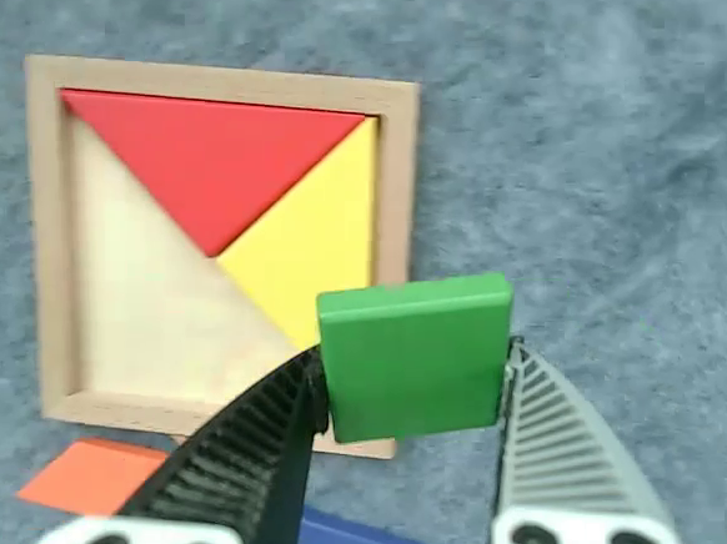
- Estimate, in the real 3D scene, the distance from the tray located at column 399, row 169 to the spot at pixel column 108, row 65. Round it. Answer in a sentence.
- The actual distance between the tray located at column 399, row 169 and the spot at pixel column 108, row 65 is close to 9 centimetres.
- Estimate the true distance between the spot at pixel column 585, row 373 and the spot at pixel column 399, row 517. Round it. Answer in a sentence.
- The real-world distance between the spot at pixel column 585, row 373 and the spot at pixel column 399, row 517 is approximately 8 centimetres.
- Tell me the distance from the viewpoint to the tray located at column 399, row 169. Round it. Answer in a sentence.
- The tray located at column 399, row 169 has a depth from the camera of 17 centimetres.
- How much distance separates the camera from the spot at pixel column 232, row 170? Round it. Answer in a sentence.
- The depth at the spot at pixel column 232, row 170 is 17 centimetres.
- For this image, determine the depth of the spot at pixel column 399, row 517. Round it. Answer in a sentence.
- The z-distance from the camera to the spot at pixel column 399, row 517 is 20 centimetres.
